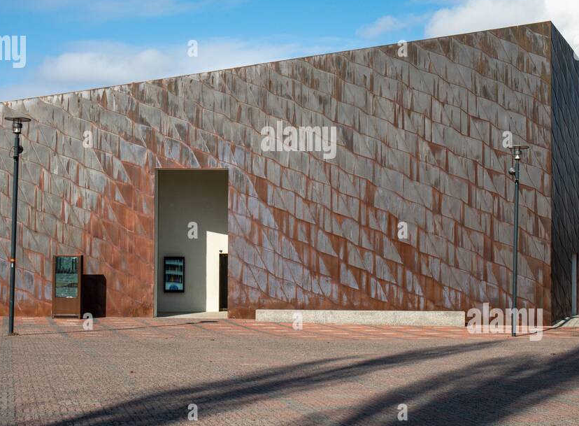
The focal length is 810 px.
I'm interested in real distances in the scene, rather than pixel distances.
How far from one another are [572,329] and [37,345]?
1450cm

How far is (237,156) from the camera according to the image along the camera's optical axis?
24058 mm

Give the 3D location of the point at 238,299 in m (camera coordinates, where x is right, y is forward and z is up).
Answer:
(-1.52, 24.07, -2.56)

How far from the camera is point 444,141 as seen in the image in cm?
2358

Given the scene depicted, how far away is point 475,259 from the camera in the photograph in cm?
2341

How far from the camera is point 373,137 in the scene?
23797 mm

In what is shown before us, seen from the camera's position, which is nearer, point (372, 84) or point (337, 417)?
point (337, 417)

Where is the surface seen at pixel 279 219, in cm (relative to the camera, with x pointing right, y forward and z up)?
(-30, 2383, -18)

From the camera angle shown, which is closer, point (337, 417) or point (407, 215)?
point (337, 417)

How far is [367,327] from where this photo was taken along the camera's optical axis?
910 inches

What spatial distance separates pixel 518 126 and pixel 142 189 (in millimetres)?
11288

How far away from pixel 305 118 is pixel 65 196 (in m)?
7.61

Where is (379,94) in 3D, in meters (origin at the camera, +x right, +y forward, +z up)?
(2.67, 23.79, 3.52)

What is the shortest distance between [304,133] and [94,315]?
27.2 feet

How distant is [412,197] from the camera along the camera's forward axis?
77.5 ft

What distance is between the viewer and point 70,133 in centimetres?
2453

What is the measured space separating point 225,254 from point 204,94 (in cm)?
601

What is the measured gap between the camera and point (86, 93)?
2447 cm

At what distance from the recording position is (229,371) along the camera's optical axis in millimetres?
12618

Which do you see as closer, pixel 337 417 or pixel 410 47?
pixel 337 417

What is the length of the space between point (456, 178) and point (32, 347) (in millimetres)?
13066
